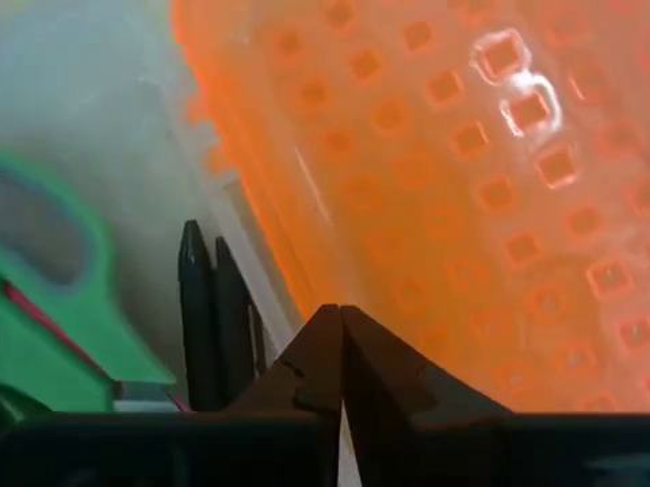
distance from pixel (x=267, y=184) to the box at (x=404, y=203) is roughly 4 centimeters
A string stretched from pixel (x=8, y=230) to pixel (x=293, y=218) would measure 9 centimeters.
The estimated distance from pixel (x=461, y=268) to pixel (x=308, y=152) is 6 centimeters.
